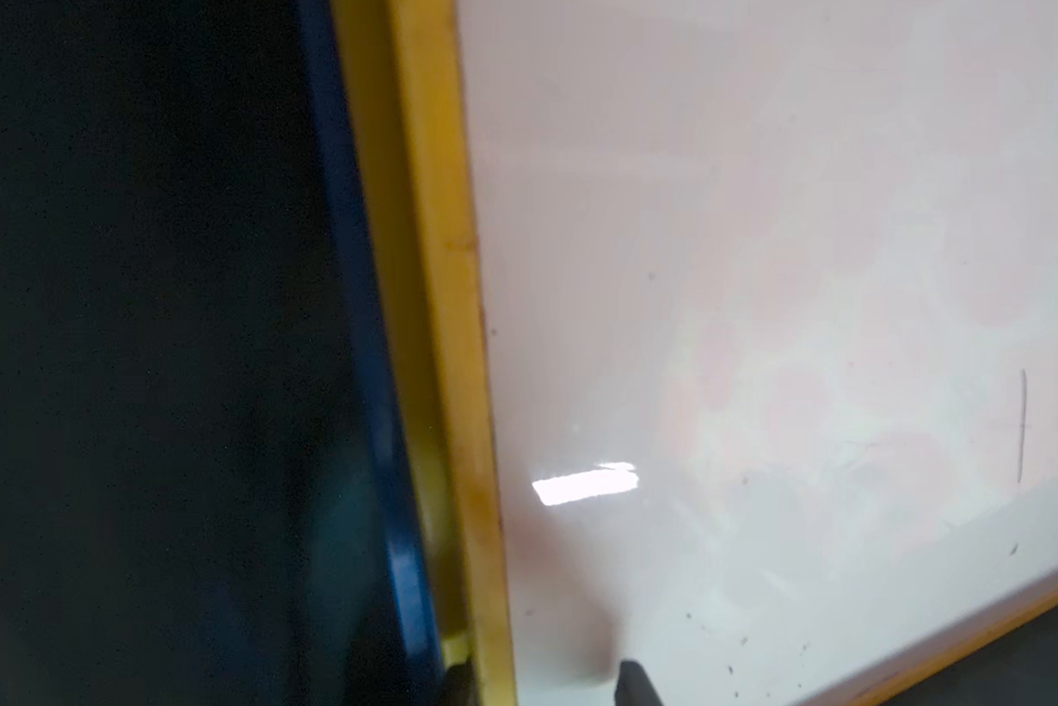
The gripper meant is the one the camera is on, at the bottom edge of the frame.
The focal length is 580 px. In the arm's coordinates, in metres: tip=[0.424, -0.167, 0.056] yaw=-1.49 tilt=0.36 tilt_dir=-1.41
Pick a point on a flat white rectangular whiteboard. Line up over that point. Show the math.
Flat white rectangular whiteboard: pixel (848, 254)
Spot straight below the gripper: (541, 664)
Error right in the image ≈ 0.041 m
Error up in the image ≈ 0.065 m
Image right, in the arm's axes = (cos(yaw), sin(yaw)) = (cos(-1.49), sin(-1.49)) = (0.081, -0.997)
Image up, in the arm's axes = (-sin(yaw), cos(yaw)) = (0.997, 0.081)
Move = error right × image right + error up × image up = 0.041 × (0.081, -0.997) + 0.065 × (0.997, 0.081) = (0.068, -0.036) m
Goal = tip + move = (0.424, -0.167) + (0.068, -0.036) = (0.492, -0.203) m
Distance to move = √(0.068² + (-0.036)²) = 0.077 m
Lined up before the move (within 0.02 m)? 0.077 ≥ 0.02, so no
